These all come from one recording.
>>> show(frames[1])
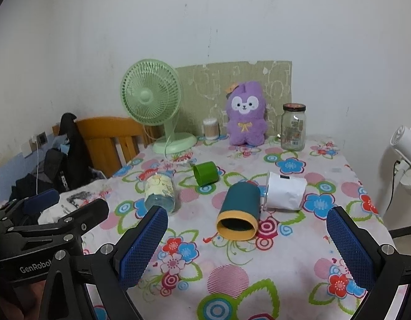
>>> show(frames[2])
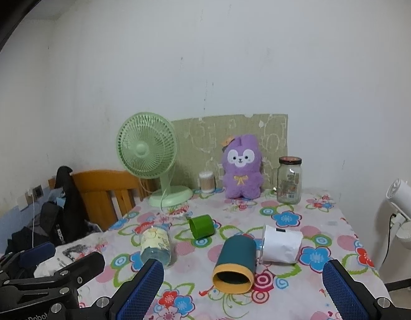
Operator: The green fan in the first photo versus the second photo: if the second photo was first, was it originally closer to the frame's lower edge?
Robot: yes
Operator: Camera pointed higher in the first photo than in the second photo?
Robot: no
